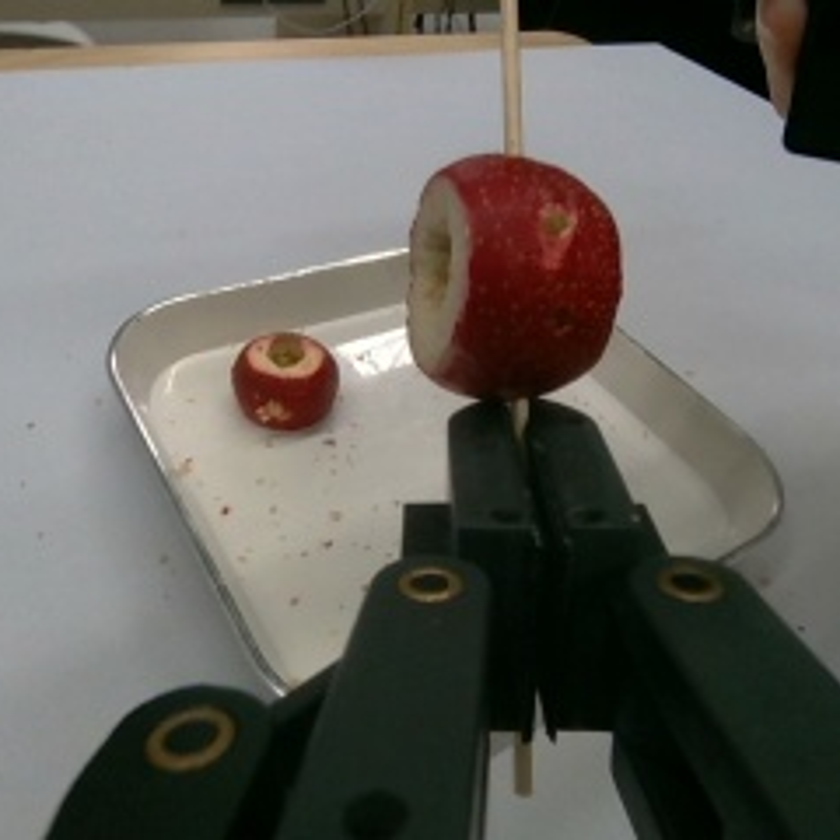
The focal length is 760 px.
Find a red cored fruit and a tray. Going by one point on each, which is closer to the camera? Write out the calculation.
Red cored fruit: pixel (516, 250), depth ≈ 8.1 cm
Tray: pixel (292, 498), depth ≈ 19.7 cm
Compare the depths: 8.1 < 19.7
Closer: red cored fruit
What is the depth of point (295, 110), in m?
0.396
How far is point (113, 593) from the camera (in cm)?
17.3
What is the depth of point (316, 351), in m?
0.215
